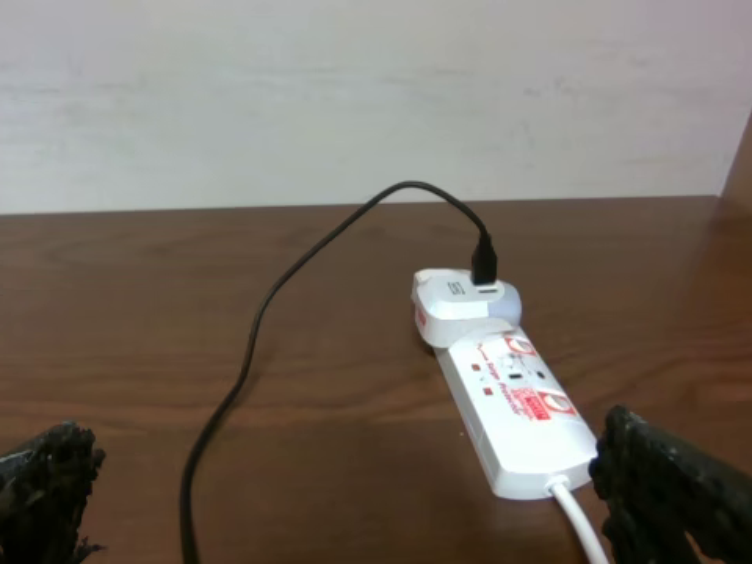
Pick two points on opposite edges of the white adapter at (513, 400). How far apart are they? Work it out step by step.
Real size ~ 15.1 cm
Opposite edges: (454, 269), (553, 486)
Size in the image = sqrt((553 - 454)**2 + (486 - 269)**2) = 239 px
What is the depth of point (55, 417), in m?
0.33
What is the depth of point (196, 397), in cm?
34.1
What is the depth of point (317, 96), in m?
0.56
